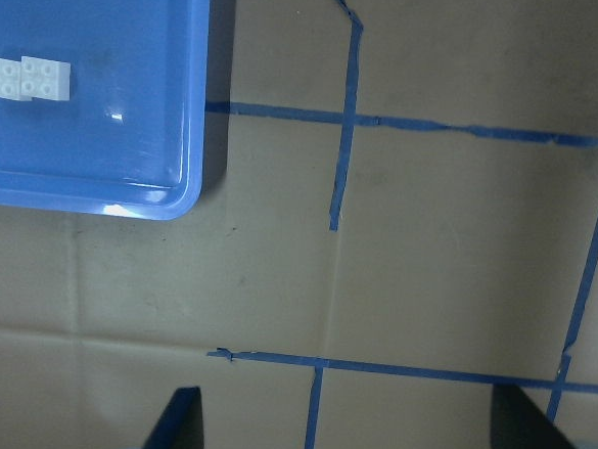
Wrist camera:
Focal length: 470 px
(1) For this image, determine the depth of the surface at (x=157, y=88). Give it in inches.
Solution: 16.3
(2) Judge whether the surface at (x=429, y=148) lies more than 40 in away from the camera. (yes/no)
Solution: no
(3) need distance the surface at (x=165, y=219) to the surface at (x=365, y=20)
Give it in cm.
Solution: 23.7
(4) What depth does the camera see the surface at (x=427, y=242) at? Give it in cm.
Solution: 43.5
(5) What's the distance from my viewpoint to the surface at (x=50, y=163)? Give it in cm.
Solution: 43.8
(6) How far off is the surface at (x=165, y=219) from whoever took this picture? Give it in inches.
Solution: 16.1
